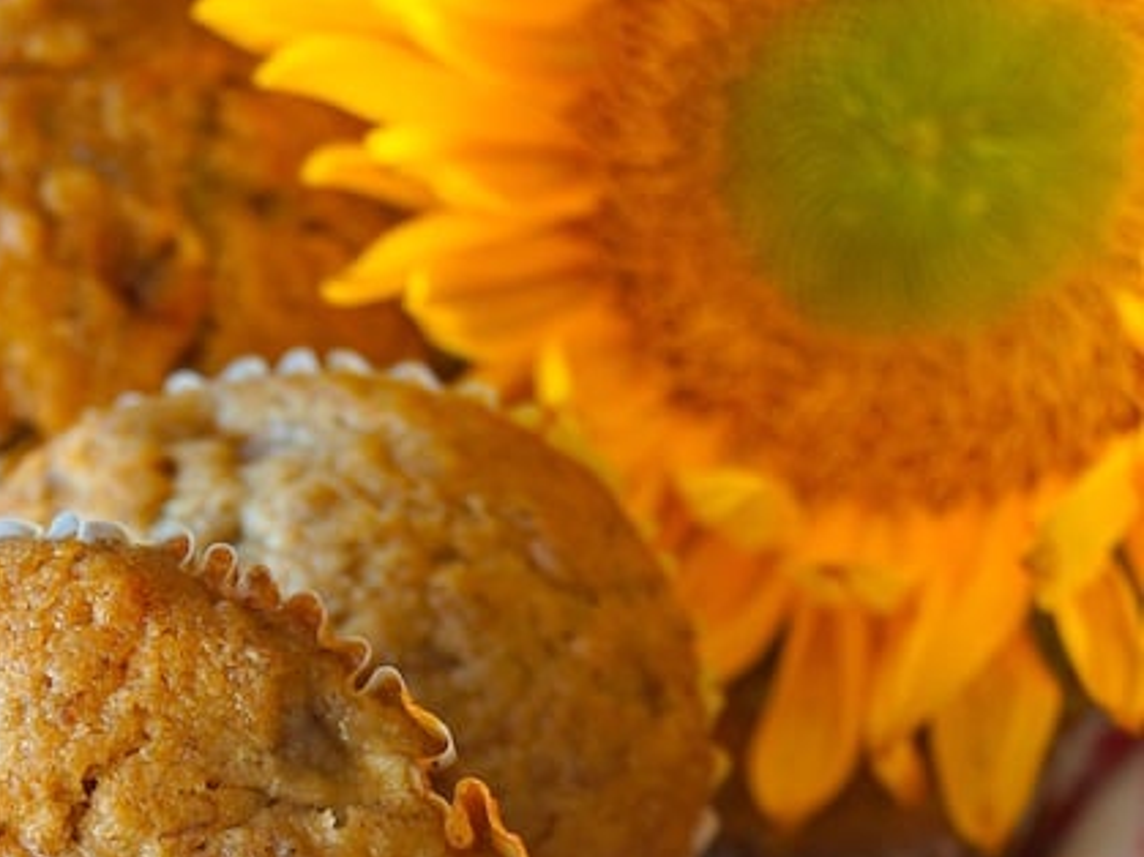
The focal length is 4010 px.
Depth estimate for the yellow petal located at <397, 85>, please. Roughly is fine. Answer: 368 mm
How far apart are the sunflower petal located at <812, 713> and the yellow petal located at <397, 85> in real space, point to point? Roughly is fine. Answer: 74 mm
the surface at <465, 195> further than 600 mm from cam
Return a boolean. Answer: false
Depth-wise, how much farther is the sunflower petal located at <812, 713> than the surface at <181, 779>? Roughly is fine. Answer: 94 mm
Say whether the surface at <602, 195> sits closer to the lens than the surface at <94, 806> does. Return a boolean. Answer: false
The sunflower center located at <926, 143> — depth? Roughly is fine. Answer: 354 mm
